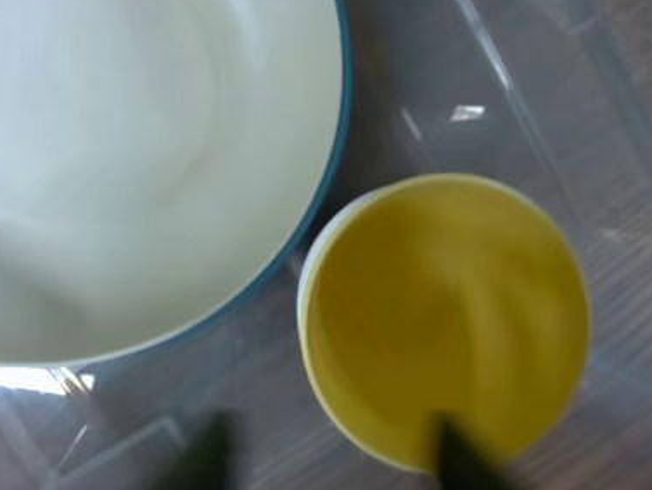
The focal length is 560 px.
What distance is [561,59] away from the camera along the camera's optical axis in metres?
0.268

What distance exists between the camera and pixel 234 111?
232mm

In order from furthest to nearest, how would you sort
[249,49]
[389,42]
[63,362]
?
[389,42] → [249,49] → [63,362]

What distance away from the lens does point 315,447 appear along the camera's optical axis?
277mm

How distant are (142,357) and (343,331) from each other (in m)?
0.145

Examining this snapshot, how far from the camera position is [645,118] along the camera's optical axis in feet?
0.898

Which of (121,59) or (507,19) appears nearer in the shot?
(121,59)

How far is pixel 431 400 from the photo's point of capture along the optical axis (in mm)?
158

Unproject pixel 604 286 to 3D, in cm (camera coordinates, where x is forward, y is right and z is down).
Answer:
(28.0, 14.1, 2.1)

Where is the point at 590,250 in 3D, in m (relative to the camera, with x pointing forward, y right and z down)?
(0.278, 0.132, 0.003)

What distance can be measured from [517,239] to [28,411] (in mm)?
236

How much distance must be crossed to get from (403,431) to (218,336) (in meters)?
0.137

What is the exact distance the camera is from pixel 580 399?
0.937ft

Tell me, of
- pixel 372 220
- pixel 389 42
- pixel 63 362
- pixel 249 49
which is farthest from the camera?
pixel 389 42

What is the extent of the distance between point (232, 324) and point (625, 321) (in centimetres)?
19.7

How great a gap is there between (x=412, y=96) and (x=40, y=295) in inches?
7.18

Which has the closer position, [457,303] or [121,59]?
[457,303]

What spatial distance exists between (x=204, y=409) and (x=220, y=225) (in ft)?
0.323

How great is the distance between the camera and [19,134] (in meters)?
0.235

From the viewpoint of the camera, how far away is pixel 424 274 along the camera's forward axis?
0.518 feet

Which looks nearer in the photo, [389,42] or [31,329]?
[31,329]

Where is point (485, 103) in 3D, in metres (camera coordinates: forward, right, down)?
(0.267, 0.077, -0.068)

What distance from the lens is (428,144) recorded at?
267 millimetres
